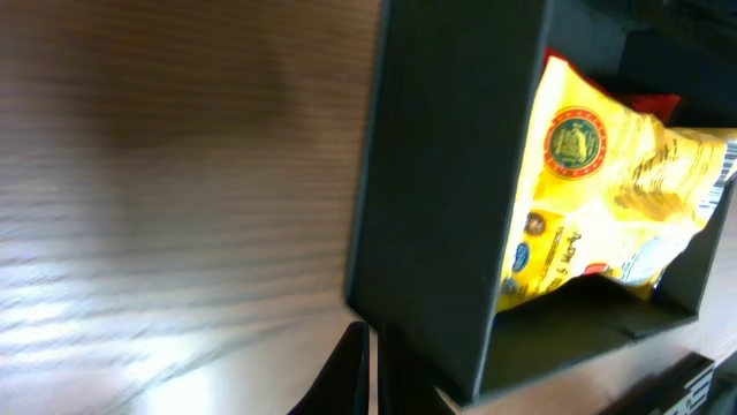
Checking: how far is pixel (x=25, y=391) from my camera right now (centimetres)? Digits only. 12.3
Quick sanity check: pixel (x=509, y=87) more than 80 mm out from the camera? yes
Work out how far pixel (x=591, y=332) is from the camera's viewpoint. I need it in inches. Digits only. 7.1
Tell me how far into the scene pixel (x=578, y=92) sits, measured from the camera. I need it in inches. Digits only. 6.2
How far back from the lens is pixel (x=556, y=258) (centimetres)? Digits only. 16.9
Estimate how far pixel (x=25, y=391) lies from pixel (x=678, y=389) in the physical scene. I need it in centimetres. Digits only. 59.1
